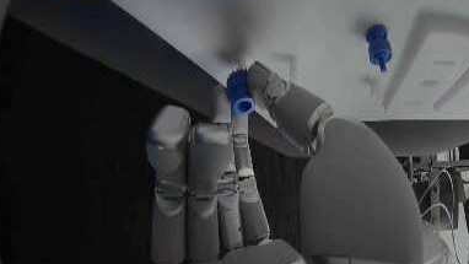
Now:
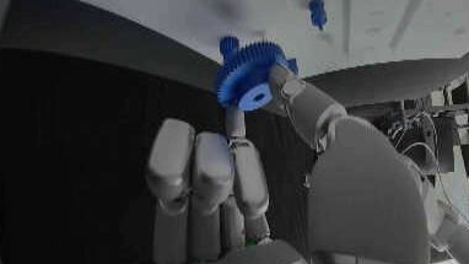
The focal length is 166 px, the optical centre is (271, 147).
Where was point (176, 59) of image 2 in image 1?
[175, 72]
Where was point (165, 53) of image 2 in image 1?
[161, 61]
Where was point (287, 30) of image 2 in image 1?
[327, 62]
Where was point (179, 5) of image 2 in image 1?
out of view
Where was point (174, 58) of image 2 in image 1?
[173, 70]
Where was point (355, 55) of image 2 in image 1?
[393, 110]
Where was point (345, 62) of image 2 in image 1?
[379, 115]
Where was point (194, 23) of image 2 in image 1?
[200, 24]
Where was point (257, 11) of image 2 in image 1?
[294, 25]
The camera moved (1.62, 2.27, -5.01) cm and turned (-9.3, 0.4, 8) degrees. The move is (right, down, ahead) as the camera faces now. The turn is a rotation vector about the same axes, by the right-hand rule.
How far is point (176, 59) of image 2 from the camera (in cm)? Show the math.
Match in image 1: (175, 72)
Lens distortion: too large to triangulate
Estimated depth ≈ 18.6 cm
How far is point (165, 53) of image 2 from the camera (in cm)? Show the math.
Match in image 1: (161, 61)
Lens distortion: too large to triangulate
Estimated depth ≈ 16.6 cm
